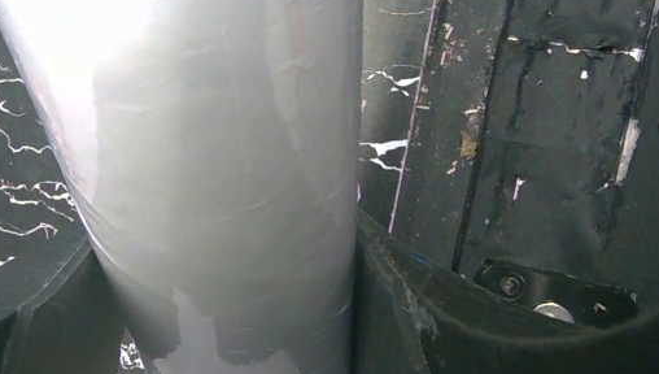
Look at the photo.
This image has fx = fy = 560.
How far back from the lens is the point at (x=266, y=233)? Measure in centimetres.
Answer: Roughly 8.9 cm
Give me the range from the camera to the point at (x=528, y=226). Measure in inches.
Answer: Roughly 11.9 in
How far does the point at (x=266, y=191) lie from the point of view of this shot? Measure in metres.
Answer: Roughly 0.085 m
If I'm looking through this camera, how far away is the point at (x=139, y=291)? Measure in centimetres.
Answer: Roughly 9.8 cm
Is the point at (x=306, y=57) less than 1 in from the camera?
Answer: No
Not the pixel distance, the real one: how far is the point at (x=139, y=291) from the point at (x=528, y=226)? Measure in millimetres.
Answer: Roughly 244 mm
